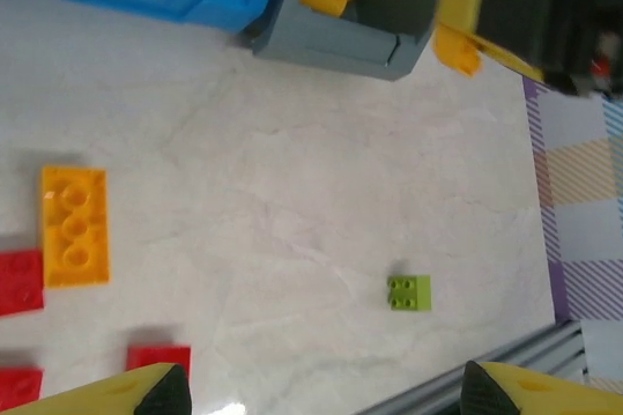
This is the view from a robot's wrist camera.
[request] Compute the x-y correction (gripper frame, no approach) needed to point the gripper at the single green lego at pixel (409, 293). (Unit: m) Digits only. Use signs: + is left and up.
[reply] -0.078, -0.167
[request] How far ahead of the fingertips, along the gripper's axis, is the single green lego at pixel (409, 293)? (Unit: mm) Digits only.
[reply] 265
